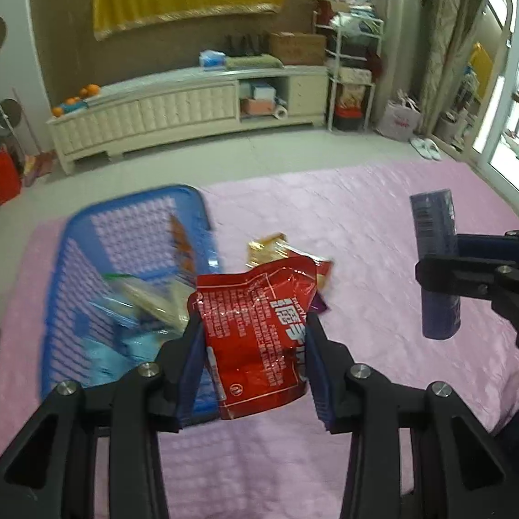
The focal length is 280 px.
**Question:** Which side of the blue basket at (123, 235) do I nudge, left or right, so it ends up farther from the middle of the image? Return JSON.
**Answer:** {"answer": "right"}

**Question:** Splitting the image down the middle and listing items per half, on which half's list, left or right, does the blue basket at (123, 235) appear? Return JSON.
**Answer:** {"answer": "left"}

